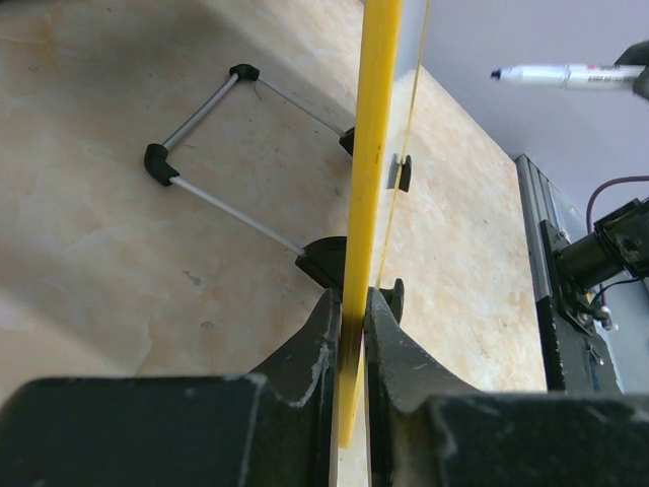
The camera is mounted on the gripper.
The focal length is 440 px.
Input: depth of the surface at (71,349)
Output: 17.3 cm
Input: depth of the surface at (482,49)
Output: 72.2 cm
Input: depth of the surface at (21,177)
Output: 19.6 cm
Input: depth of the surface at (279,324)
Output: 24.0 cm
